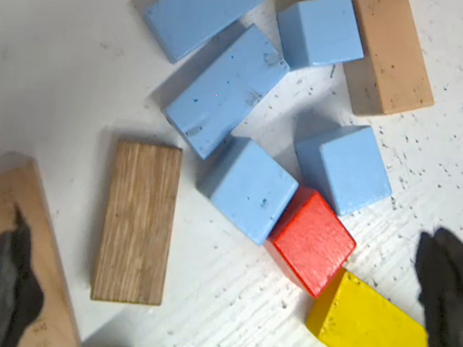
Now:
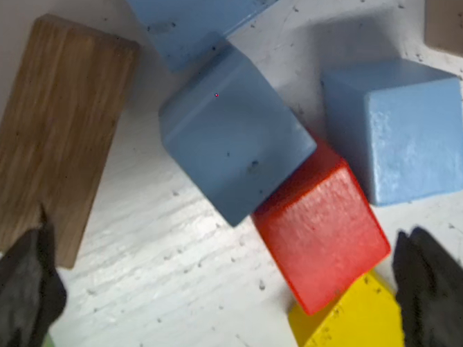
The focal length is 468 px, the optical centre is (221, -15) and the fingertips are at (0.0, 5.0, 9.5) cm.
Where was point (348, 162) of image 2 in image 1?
[319, 191]
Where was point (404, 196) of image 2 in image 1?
[358, 209]
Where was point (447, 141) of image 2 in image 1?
[373, 167]
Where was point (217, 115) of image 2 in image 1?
[237, 174]
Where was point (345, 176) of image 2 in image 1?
[319, 200]
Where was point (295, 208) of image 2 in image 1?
[293, 225]
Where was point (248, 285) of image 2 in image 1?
[274, 306]
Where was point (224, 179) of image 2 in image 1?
[248, 215]
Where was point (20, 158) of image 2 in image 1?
[120, 232]
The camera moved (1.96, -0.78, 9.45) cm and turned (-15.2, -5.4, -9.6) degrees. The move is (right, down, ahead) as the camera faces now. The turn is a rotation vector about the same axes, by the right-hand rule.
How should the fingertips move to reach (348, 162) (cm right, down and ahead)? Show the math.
Match in image 1: (319, 191)
Lens distortion: small, but non-square pixels can throw off triangulation
Depth by eye: about 13.9 cm
Right of the camera: about 3.8 cm
Down from the camera: about 4.9 cm
Offset = (right, down, depth) - fingertips = (3.8, 4.9, 13.9) - (0.0, 5.0, 9.5) = (3.8, -0.1, 4.4) cm
Would closing now pinch that exact spot? no
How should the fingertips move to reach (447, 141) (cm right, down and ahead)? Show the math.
Match in image 1: (373, 167)
Lens distortion: small, but non-square pixels can throw off triangulation
Depth by eye: about 12.9 cm
Right of the camera: about 6.3 cm
Down from the camera: about 4.0 cm
Offset = (right, down, depth) - fingertips = (6.3, 4.0, 12.9) - (0.0, 5.0, 9.5) = (6.3, -1.0, 3.4) cm
Would closing now pinch that exact spot? no
